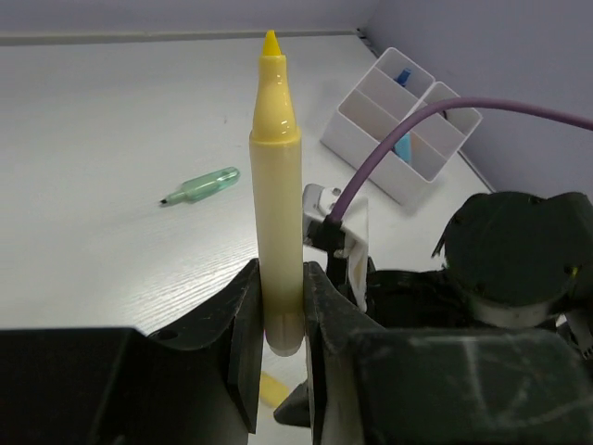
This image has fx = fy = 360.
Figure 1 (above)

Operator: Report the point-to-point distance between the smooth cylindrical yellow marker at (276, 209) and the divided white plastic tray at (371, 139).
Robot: around 48.4 centimeters
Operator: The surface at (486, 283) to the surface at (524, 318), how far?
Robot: around 3.0 centimeters
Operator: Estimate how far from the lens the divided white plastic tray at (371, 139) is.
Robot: around 55.4 centimeters
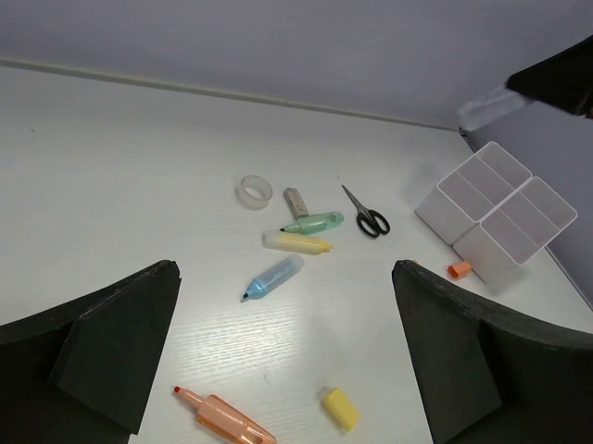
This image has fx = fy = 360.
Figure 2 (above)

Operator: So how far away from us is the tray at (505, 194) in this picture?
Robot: around 63.5 centimeters
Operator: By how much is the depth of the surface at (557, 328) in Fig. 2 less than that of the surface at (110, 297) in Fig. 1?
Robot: 29.4 centimeters
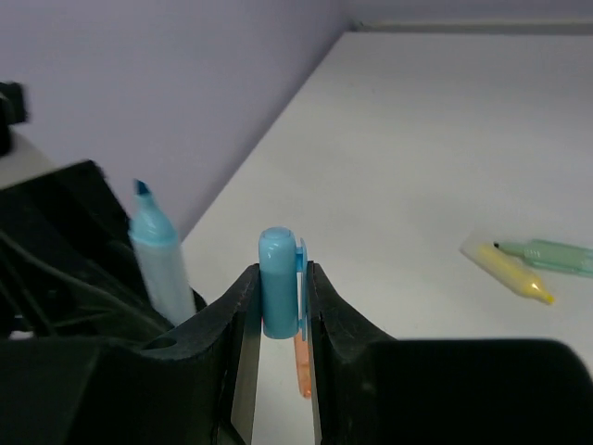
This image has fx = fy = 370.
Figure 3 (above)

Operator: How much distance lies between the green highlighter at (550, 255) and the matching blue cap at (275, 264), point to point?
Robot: around 34.5 centimeters
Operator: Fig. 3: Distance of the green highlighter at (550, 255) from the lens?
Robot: around 35.8 centimeters
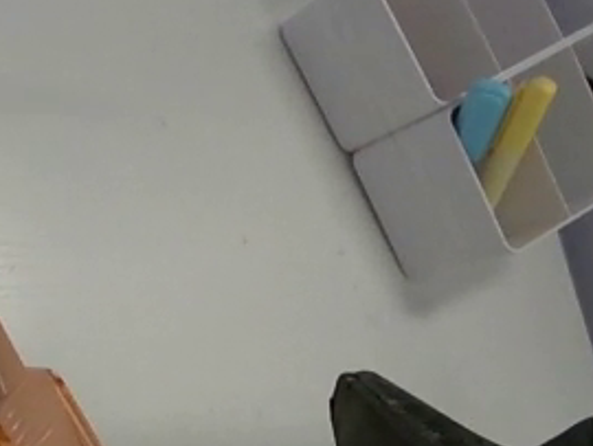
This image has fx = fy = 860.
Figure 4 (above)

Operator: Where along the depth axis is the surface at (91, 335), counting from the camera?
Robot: around 35.8 centimeters
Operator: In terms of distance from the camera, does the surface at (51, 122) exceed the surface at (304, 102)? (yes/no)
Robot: no
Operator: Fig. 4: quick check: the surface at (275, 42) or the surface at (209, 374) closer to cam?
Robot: the surface at (209, 374)
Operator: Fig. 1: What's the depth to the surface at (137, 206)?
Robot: around 43.4 centimeters
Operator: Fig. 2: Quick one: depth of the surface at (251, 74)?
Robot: around 69.6 centimeters
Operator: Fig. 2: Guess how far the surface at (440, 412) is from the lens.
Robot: around 10.4 centimeters
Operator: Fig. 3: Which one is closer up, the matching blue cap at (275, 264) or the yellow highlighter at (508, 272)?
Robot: the matching blue cap
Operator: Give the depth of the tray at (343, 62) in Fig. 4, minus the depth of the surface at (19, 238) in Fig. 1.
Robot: 16.1 centimeters
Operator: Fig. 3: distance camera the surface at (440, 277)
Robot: around 41.5 centimeters
